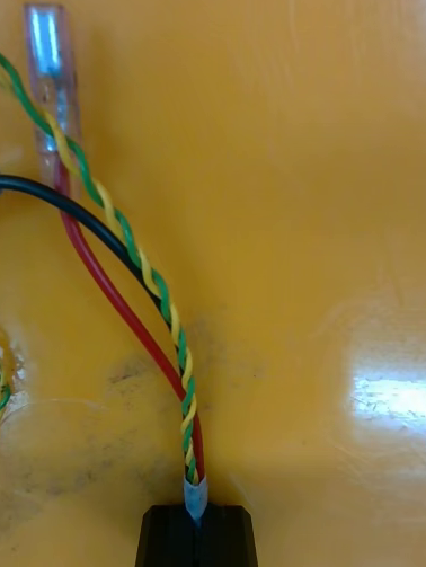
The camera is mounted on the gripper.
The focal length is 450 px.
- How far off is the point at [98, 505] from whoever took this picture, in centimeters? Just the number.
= 9.4
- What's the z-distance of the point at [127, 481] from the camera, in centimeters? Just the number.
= 9.2
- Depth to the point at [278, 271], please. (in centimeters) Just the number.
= 7.4
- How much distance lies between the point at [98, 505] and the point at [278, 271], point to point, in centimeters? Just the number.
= 6.5
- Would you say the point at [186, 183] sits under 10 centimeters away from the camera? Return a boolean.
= true
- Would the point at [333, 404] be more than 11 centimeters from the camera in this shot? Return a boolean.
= false
